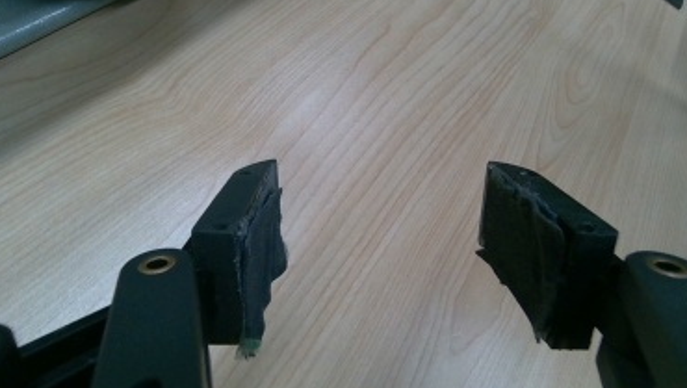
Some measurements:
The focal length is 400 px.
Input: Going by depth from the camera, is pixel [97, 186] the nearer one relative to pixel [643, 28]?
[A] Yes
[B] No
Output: [A] Yes
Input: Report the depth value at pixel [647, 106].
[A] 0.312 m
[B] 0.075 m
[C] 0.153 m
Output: [A] 0.312 m
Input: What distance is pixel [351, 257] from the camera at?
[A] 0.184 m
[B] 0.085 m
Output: [A] 0.184 m
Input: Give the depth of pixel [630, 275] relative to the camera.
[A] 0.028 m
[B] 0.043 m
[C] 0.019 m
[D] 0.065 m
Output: [D] 0.065 m
